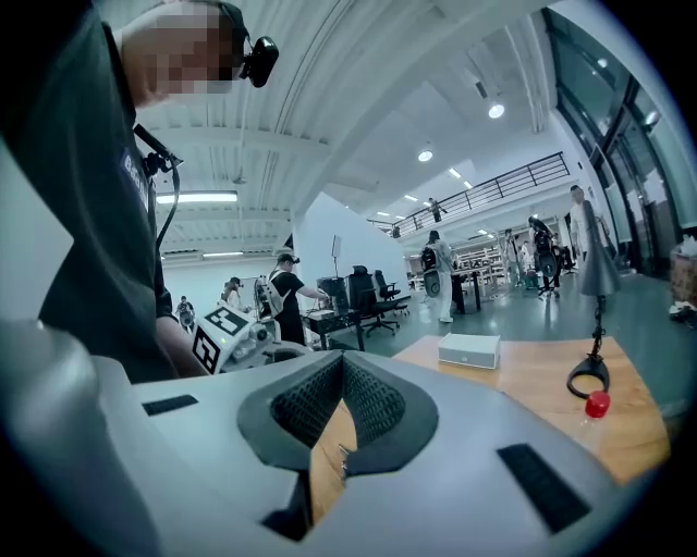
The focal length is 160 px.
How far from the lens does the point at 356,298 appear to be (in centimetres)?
292.9

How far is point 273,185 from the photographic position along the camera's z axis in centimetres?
238.6

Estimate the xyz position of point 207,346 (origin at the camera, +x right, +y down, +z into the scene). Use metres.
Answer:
(-0.179, 0.090, 0.162)

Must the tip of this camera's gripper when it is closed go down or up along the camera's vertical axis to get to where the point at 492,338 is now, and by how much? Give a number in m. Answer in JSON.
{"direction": "down", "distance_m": 0.222}

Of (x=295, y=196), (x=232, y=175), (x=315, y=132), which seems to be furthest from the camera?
(x=295, y=196)

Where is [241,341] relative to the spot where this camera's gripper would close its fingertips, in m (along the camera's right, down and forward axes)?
(-0.138, 0.036, 0.085)

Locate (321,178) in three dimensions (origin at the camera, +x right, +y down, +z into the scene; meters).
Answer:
(-0.371, -1.338, 2.074)

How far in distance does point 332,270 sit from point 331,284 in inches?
16.19

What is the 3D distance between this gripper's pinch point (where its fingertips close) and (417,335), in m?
2.333

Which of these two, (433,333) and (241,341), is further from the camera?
(433,333)

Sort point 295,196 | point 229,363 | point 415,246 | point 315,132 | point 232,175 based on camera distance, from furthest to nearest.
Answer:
point 415,246
point 295,196
point 232,175
point 315,132
point 229,363

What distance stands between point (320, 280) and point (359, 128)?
8.127ft

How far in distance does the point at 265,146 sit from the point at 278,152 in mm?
382

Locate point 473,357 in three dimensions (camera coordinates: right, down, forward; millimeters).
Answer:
(499, 329, 528)

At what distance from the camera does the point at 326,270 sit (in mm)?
3348

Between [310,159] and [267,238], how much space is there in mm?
3093

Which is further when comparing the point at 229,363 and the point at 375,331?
the point at 375,331

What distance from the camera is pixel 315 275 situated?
3198mm

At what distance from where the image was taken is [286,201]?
2973 mm

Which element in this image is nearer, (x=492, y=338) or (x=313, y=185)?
(x=492, y=338)

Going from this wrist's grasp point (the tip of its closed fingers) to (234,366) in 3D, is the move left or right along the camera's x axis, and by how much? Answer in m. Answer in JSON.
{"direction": "left", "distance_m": 0.138}

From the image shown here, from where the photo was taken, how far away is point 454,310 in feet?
8.863

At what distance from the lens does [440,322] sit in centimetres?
233.0

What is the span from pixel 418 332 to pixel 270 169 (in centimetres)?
316.8

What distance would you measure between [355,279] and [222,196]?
8.302ft

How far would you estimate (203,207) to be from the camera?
2.369 meters

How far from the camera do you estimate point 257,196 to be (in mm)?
2567
